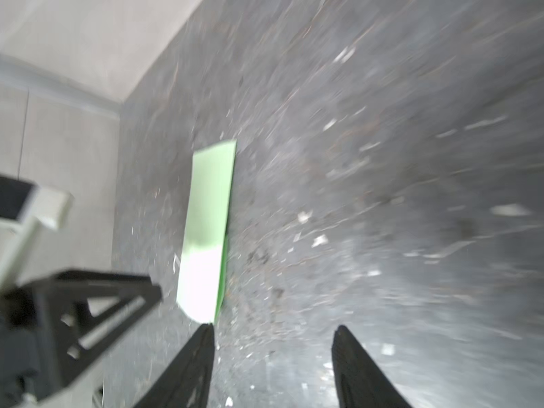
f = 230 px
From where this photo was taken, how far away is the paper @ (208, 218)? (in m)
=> 0.299 metres.
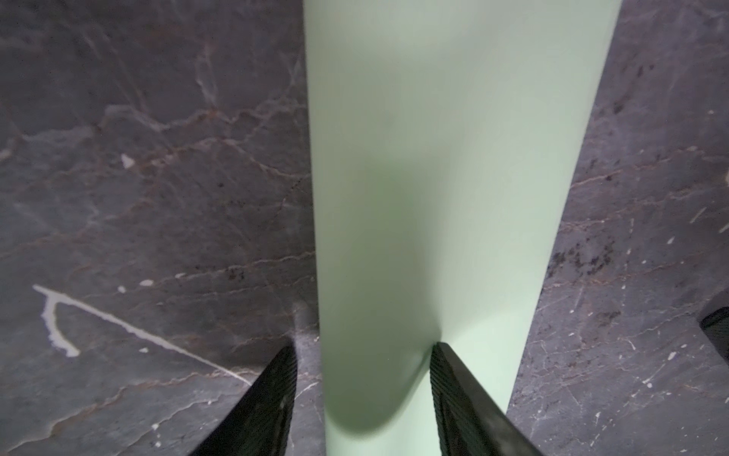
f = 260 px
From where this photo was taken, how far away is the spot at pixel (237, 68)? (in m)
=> 0.063 metres.
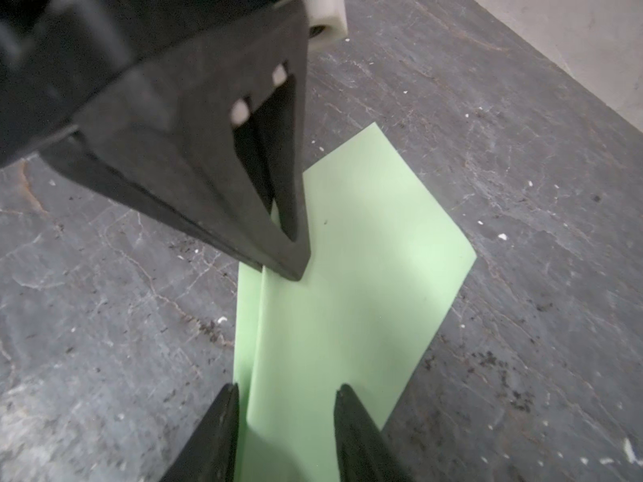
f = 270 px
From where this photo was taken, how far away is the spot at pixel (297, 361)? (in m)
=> 0.113 metres.
